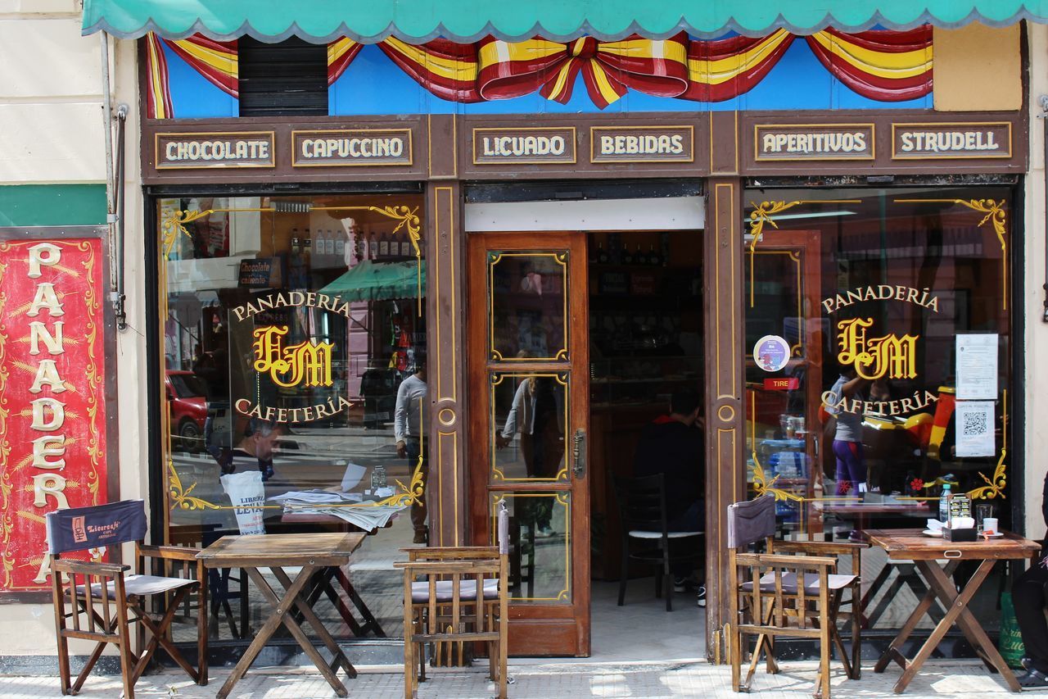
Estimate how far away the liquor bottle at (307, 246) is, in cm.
660.2
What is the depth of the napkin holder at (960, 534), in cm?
589.1
